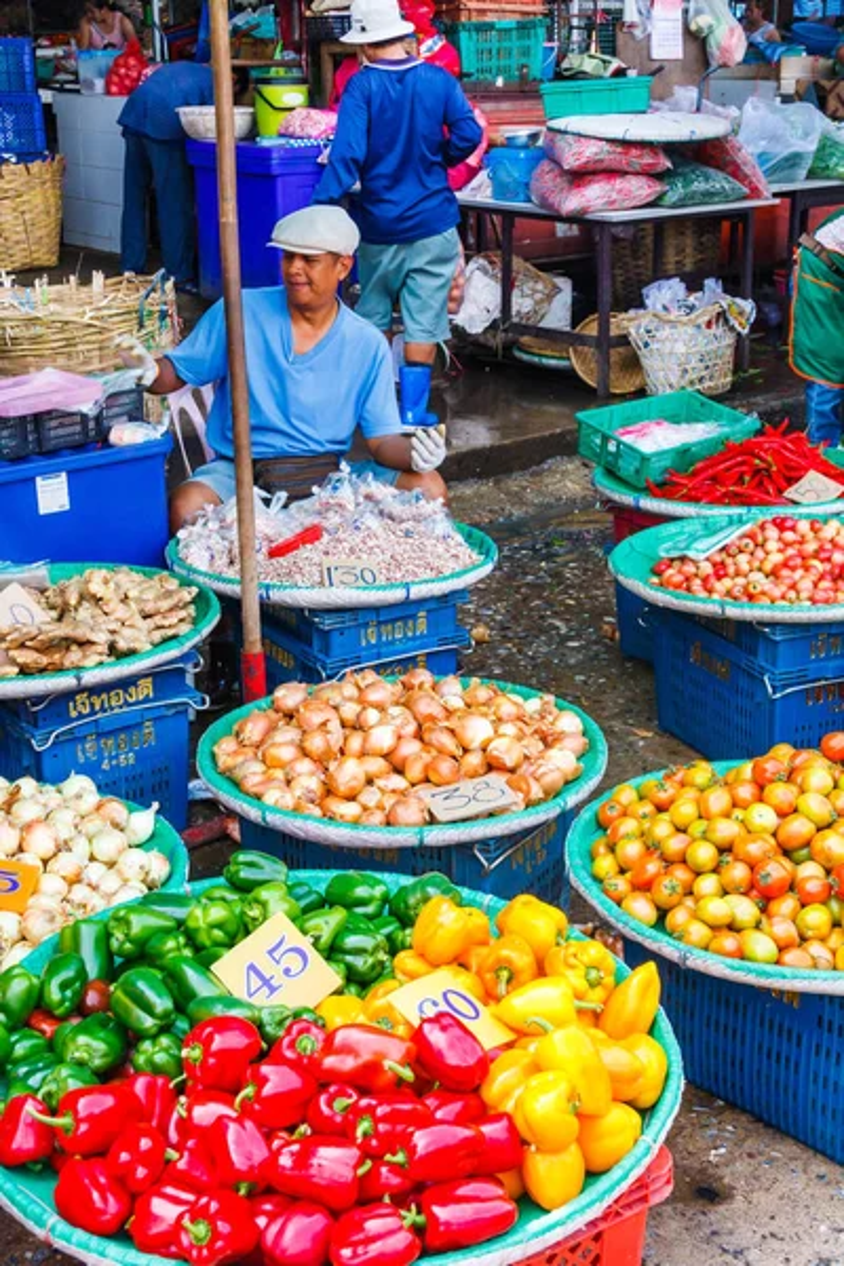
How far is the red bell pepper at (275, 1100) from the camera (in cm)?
245.5
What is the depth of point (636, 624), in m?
6.04
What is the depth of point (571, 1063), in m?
2.53
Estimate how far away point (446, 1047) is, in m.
2.54
